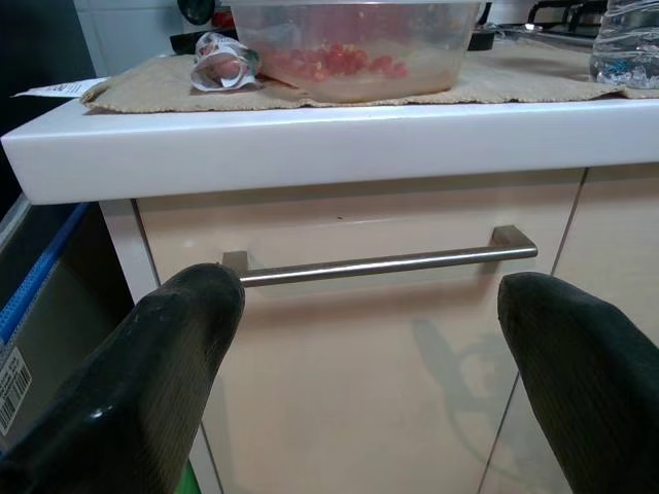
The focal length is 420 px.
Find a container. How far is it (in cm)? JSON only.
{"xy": [344, 51], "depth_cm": 21.5}
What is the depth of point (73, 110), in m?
0.228
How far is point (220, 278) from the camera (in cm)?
9.1
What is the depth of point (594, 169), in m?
0.262
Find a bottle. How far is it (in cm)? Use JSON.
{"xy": [625, 48], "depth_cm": 26.1}
